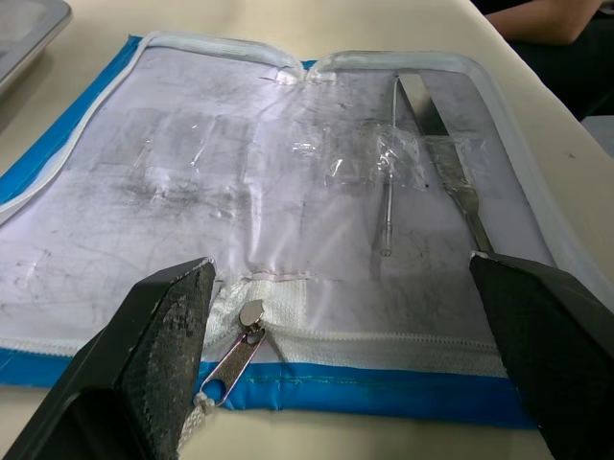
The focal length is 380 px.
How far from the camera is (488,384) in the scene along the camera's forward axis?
87 millimetres

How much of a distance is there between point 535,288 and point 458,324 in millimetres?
30

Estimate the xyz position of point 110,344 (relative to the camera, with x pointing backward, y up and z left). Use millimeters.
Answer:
(-60, -19, 32)

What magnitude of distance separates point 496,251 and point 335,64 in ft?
0.42

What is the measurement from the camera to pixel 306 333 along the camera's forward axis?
9.8 cm

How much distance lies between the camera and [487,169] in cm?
13.8

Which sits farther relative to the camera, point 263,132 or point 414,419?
point 263,132

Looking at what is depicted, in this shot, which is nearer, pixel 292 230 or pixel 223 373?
pixel 223 373

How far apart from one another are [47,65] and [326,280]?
197 millimetres

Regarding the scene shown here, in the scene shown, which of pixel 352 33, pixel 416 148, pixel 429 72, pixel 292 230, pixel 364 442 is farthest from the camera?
pixel 352 33

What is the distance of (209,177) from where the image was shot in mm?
136

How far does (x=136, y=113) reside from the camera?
16.1 cm

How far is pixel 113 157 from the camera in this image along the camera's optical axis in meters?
0.14

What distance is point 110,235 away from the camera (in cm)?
11.9

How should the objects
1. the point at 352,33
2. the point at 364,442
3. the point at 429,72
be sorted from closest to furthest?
the point at 364,442
the point at 429,72
the point at 352,33

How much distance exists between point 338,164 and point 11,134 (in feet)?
0.45

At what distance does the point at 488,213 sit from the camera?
0.12 metres

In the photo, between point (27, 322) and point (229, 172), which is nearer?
point (27, 322)

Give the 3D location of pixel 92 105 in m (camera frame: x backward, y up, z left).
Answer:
(-0.159, 0.052, 0.093)

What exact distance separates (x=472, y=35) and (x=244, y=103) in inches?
6.58

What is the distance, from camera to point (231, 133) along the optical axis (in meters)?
0.15

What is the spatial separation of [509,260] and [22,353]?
119mm

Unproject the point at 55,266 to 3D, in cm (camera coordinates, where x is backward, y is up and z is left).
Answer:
(-11.0, -1.2, 7.5)
